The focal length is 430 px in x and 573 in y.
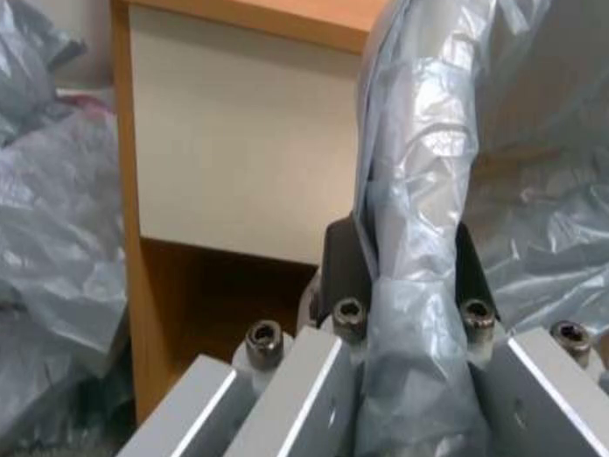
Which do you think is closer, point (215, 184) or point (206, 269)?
point (215, 184)

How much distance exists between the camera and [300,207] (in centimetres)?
35.4

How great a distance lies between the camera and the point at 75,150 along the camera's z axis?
57.9 cm

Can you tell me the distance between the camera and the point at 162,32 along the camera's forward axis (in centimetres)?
29.6

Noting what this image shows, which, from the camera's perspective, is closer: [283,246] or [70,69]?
[283,246]

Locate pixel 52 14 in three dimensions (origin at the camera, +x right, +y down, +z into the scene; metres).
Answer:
(-0.471, -0.303, 0.841)

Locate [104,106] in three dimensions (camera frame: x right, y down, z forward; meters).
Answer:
(-0.308, -0.144, 0.694)

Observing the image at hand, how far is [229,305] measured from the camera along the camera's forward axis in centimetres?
62.9

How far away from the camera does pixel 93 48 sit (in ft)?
2.869

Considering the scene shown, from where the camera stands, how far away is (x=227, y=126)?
32.5 centimetres

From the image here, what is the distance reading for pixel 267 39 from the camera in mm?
291

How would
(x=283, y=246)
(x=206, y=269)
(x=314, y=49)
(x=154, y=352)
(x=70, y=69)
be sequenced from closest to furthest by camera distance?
1. (x=314, y=49)
2. (x=283, y=246)
3. (x=154, y=352)
4. (x=206, y=269)
5. (x=70, y=69)

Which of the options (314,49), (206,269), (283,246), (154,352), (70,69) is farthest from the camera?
(70,69)

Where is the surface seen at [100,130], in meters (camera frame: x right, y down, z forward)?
(-0.283, -0.103, 0.625)

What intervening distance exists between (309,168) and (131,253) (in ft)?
0.539

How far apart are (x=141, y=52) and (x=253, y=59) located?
7.7 centimetres

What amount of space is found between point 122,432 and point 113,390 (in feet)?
0.145

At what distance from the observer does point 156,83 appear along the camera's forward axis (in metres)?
0.314

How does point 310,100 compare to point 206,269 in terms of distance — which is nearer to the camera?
point 310,100

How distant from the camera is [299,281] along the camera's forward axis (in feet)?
2.265

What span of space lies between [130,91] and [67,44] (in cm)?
53.7

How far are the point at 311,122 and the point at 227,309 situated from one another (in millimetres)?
356
